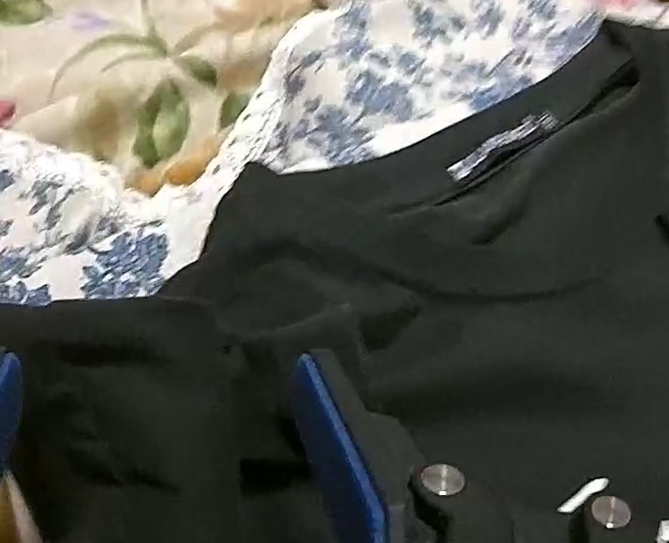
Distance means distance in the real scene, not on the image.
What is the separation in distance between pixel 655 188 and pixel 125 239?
0.394m

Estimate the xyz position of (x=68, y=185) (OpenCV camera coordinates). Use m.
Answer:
(-0.237, -0.076, 0.497)

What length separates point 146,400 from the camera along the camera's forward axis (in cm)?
12.5

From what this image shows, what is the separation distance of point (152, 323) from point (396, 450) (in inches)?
2.52

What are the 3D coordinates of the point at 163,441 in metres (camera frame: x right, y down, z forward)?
(-0.035, 0.038, 0.124)

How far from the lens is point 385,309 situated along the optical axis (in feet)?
0.625

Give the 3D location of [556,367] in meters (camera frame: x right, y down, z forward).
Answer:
(0.076, 0.033, 0.191)

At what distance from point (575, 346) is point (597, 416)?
2.5 centimetres

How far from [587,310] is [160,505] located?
0.154 metres

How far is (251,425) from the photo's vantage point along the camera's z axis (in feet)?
0.498

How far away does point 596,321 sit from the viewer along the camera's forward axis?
0.201 m

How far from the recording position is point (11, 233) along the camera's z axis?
466 mm

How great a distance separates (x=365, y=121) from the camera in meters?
0.485

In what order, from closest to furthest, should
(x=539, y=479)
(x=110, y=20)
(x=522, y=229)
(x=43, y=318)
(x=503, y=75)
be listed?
(x=43, y=318) < (x=539, y=479) < (x=522, y=229) < (x=503, y=75) < (x=110, y=20)

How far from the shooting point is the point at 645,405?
191 mm

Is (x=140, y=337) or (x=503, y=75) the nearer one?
(x=140, y=337)

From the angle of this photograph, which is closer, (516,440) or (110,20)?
(516,440)

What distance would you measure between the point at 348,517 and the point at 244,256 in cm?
11.4

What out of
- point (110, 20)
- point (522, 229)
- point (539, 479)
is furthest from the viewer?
point (110, 20)

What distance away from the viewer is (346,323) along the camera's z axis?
6.06 inches

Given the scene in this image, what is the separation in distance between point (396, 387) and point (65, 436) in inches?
3.77

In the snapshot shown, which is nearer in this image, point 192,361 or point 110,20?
point 192,361

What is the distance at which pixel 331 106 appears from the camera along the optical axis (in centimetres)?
49.0
